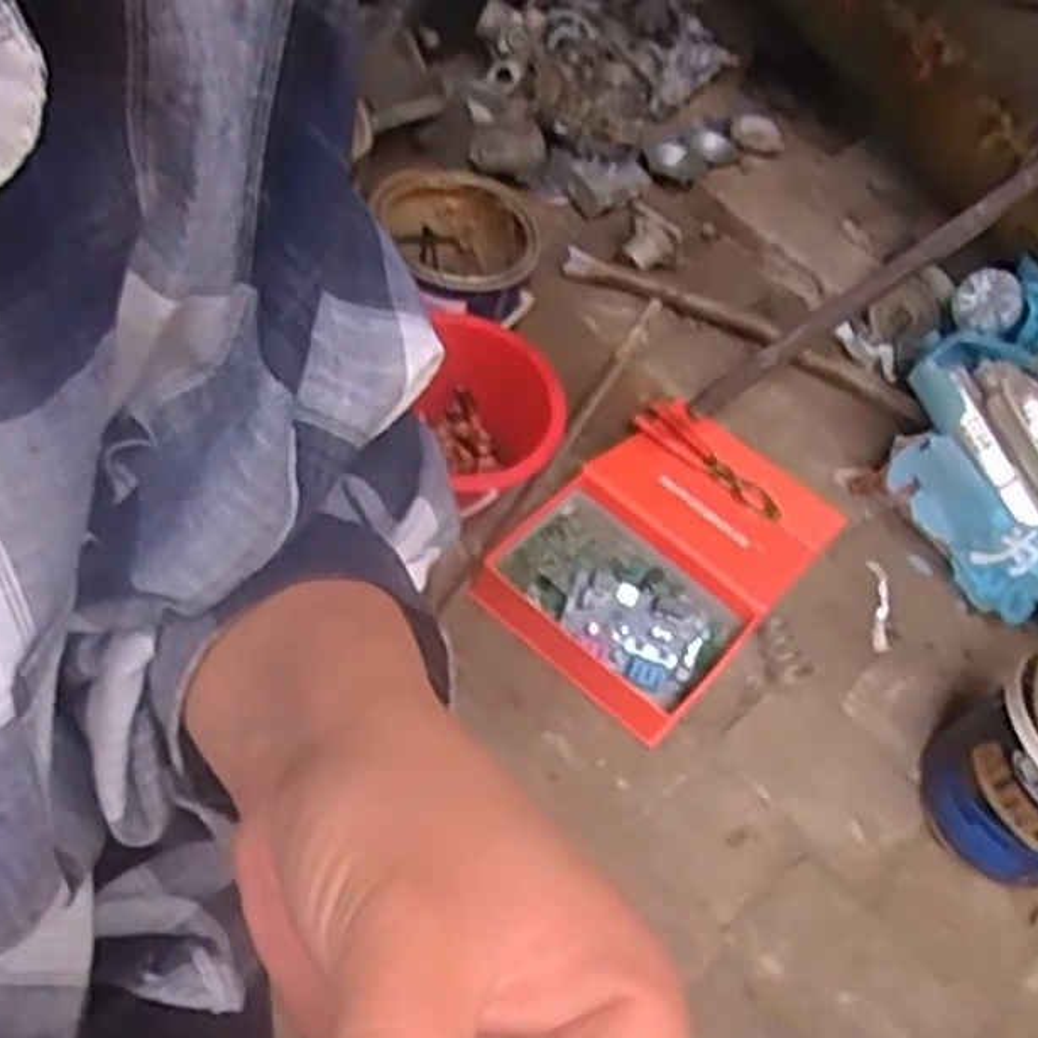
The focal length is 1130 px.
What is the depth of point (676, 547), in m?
1.01
